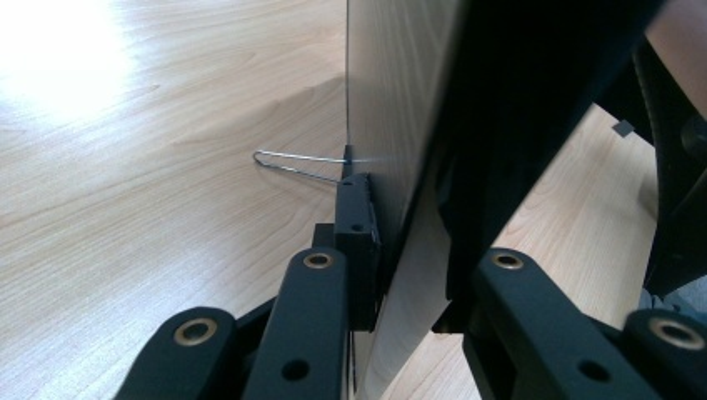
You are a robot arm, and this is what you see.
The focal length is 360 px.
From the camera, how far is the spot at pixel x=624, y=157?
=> 468 mm
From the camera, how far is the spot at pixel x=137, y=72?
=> 287 mm
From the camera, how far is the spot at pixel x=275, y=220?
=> 253 mm
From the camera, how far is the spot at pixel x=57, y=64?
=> 267 mm
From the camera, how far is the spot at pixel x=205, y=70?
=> 312 mm
